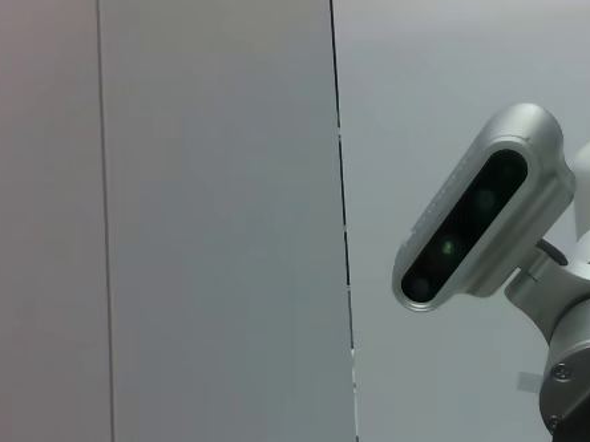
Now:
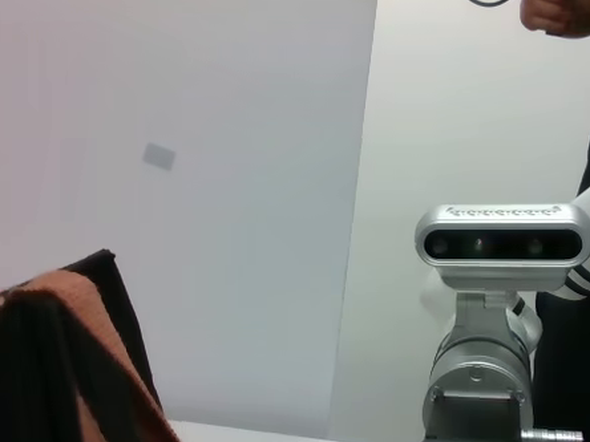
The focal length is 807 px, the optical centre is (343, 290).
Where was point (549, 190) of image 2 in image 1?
out of view
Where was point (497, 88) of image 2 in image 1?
out of view
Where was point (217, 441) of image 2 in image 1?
out of view
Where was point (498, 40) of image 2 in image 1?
out of view
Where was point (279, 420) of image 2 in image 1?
out of view
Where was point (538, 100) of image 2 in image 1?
out of view
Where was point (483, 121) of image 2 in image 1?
out of view
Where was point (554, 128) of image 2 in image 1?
out of view
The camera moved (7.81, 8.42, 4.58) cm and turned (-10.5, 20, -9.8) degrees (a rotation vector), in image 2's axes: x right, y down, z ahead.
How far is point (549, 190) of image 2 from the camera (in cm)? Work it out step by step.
Same point in image 1: out of view, so can't triangulate
Estimated depth ≈ 182.7 cm
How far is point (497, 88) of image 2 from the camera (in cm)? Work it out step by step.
Same point in image 1: out of view, so can't triangulate
Estimated depth ≈ 179.7 cm
